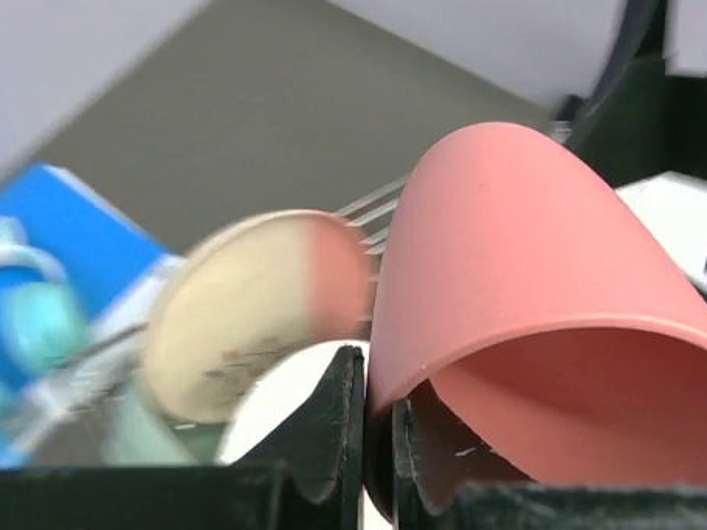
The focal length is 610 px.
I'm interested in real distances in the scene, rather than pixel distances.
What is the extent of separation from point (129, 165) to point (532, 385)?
0.639 metres

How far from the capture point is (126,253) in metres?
0.648

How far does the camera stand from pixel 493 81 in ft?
2.729

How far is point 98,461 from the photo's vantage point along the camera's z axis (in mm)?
548

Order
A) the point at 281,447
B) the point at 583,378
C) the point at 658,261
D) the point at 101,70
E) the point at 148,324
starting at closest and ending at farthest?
the point at 281,447, the point at 658,261, the point at 583,378, the point at 148,324, the point at 101,70

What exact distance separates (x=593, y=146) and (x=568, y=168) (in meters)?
0.146

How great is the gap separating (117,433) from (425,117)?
1.715 feet

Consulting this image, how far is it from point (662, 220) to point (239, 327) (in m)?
0.525

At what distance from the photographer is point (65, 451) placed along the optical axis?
21.67 inches

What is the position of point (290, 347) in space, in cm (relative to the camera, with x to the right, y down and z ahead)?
(-5.5, 7.3, 53.4)

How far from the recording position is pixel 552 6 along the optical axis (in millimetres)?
735

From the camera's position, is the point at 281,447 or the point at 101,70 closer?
the point at 281,447

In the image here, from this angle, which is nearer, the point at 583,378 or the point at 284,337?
the point at 583,378

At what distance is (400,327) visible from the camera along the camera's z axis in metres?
0.116

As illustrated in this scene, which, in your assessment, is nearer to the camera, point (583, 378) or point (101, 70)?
point (583, 378)

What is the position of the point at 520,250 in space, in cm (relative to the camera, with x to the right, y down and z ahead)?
(3.1, -0.3, 11.3)

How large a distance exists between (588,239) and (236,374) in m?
0.432

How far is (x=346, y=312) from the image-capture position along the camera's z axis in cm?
54.8

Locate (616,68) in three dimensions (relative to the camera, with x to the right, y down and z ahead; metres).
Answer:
(0.121, -0.090, 0.276)

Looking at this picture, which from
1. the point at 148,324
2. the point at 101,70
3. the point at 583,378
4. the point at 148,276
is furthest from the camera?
the point at 101,70

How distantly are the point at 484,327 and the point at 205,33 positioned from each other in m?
0.818

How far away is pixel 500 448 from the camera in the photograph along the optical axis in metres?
0.160

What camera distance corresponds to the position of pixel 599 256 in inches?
4.31
